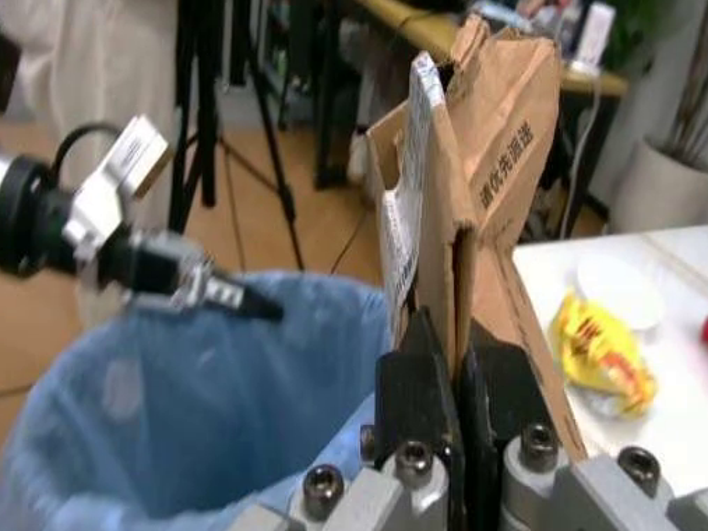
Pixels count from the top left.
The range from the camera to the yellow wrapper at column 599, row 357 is 39 centimetres.
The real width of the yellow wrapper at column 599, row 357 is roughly 6 centimetres.
